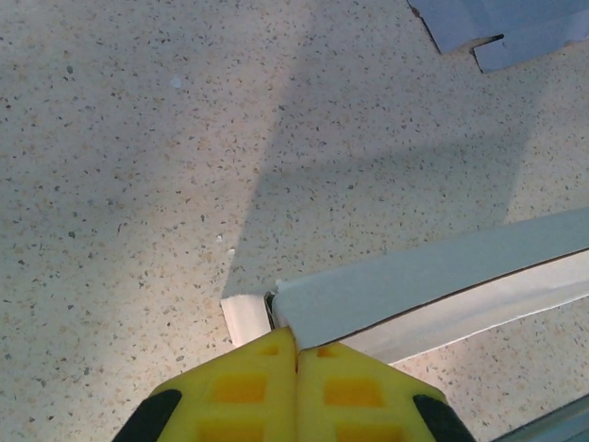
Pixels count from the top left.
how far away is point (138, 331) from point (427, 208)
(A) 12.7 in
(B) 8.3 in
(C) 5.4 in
(B)
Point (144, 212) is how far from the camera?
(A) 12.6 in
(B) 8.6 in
(B)
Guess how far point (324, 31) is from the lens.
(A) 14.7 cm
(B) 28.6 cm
(B)
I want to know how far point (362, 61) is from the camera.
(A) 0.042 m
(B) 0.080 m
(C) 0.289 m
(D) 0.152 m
(C)
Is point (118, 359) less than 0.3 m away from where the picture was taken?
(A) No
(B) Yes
(B)
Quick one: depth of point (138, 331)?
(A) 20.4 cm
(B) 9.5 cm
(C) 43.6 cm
(A)
